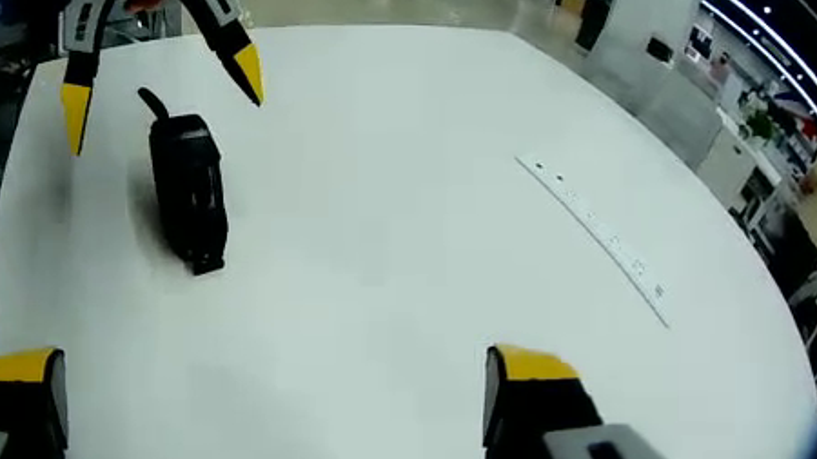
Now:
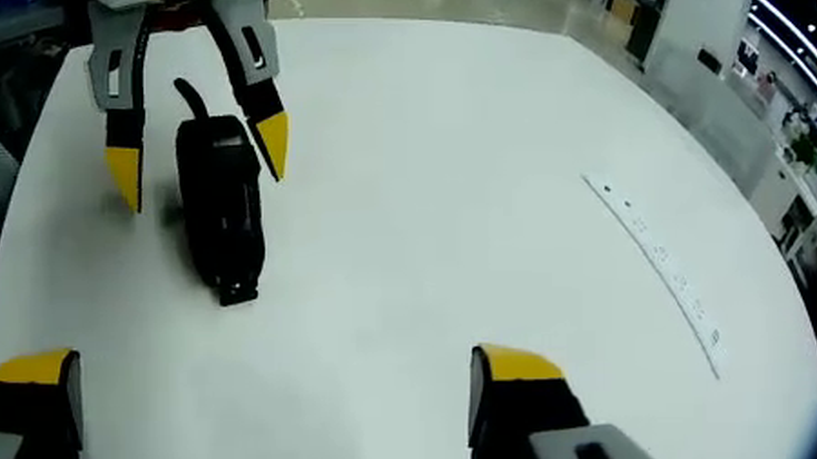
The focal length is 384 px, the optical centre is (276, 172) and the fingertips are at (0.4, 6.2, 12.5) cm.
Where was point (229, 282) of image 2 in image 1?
[199, 253]
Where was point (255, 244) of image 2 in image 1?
[219, 220]
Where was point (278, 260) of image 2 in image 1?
[241, 238]
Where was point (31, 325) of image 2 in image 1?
[15, 322]
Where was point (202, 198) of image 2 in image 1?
[174, 182]
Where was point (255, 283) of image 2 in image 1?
[221, 254]
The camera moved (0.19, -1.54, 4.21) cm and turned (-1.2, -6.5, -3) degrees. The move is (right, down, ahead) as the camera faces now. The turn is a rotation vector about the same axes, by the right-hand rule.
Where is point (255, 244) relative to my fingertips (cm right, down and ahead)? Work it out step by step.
Same point in image 1: (219, 220)
Lens distortion: small
Corrected for the turn = (219, 220) rotated by (1.2, 6.5, 3) degrees = (261, 210)
Shift in y = 210 - 244 = -34 px
Pixels from centre = 210 - 172 = 38 px
Depth = (focal length * move down - pixels from centre * move ahead) / shift = (384 * (-1.54) - 38 * 4.21) / (-34) = (-591.36 - 159.98) / (-34) = -751.34 / (-34) = 22.1 cm
Right of the camera = (x - centre x) * depth / focal length = (255 - 276) * 22.1 / 384 = -1.2 cm
Down from the camera = (y - centre y) * depth / focal length = (244 - 172) * 22.1 / 384 = 4.1 cm
Offset = (right, down, depth) - fingertips = (-1.2, 4.1, 22.1) - (0.4, 6.2, 12.5) = (-1.6, -2.1, 9.6) cm
Between the fingers? no
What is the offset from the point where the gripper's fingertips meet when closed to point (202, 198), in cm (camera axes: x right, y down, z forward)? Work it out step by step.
Same point in image 1: (174, 182)
Lens distortion: small
Corrected for the turn = (174, 182) rotated by (1.2, 6.5, 3) degrees = (219, 170)
Shift in y = 170 - 198 = -28 px
Pixels from centre = 170 - 172 = -2 px
Depth = (focal length * move down - pixels from centre * move ahead) / shift = (384 * (-1.54) - (-2) * 4.21) / (-28) = (-591.36 - (-8.42)) / (-28) = -582.94 / (-28) = 20.8 cm
Right of the camera = (x - centre x) * depth / focal length = (202 - 276) * 20.8 / 384 = -4.0 cm
Down from the camera = (y - centre y) * depth / focal length = (198 - 172) * 20.8 / 384 = 1.4 cm
Offset = (right, down, depth) - fingertips = (-4.0, 1.4, 20.8) - (0.4, 6.2, 12.5) = (-4.4, -4.8, 8.3) cm
Between the fingers? no
